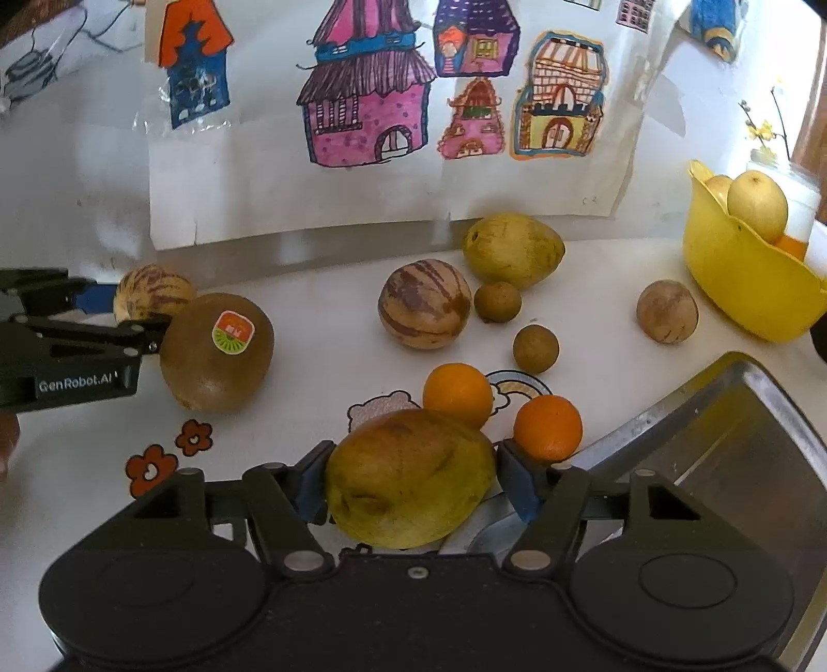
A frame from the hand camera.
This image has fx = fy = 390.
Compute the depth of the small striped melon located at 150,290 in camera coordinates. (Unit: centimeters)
17.2 centimeters
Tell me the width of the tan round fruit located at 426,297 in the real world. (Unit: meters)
0.047 meters
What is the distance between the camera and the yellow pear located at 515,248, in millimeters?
233 millimeters
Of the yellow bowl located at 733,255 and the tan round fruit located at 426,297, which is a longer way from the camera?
the yellow bowl
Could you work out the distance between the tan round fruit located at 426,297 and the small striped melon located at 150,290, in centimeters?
15.2 centimeters
